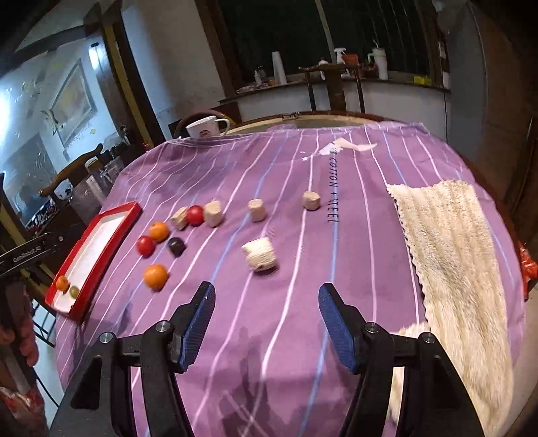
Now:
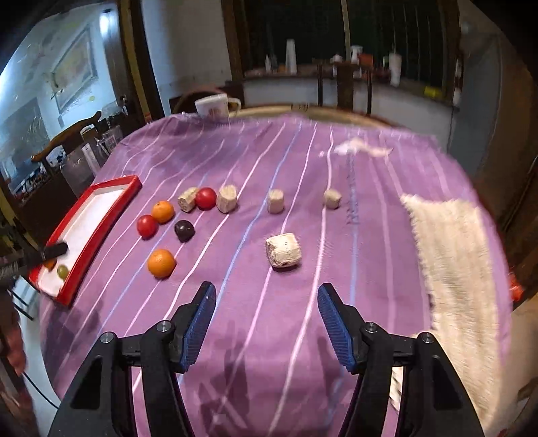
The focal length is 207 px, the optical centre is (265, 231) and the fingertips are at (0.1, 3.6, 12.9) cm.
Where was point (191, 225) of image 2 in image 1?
[181, 241]
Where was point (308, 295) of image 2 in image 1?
[284, 296]
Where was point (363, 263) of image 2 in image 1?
[345, 260]
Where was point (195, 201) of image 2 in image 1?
[187, 219]
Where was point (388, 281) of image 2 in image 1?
[373, 275]
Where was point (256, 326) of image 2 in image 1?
[235, 328]
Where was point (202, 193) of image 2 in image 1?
[191, 211]
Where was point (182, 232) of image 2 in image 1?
[174, 248]
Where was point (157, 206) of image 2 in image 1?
[153, 227]
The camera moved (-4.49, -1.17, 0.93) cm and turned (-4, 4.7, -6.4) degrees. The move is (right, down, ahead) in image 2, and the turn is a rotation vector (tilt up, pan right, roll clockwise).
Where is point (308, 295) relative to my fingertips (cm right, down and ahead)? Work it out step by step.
In image 1: (284, 296)
Lens distortion: small
With the camera's turn undone = (284, 296) rotated by (4, -4.7, 6.4) degrees = (260, 281)
Disparity in x = 260 - 308 = -48 px
Pixels from centre = 260 - 265 = -5 px
Depth = (focal length * move right - pixels from centre * move ahead) / disparity = (207 * (-4.49) - (-5) * 0.93) / (-48) = (-929.43 - (-4.65)) / (-48) = -924.78 / (-48) = 19.3 cm
Right of the camera ≈ 4.2 cm
Down from the camera ≈ 6.3 cm
From the fingertips = (right, down, depth) - fingertips = (4.2, 6.3, 19.3) - (0.1, 3.6, 12.9) = (4.1, 2.7, 6.4) cm
Between the fingers? no
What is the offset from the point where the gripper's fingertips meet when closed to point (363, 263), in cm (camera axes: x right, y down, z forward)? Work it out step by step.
In image 1: (345, 260)
Lens distortion: too large to triangulate
Estimated depth ≈ 20.9 cm
Right of the camera ≈ 10.9 cm
Down from the camera ≈ 3.5 cm
From the fingertips = (right, down, depth) - fingertips = (10.9, 3.5, 20.9) - (0.1, 3.6, 12.9) = (10.8, -0.1, 8.0) cm
Between the fingers? no
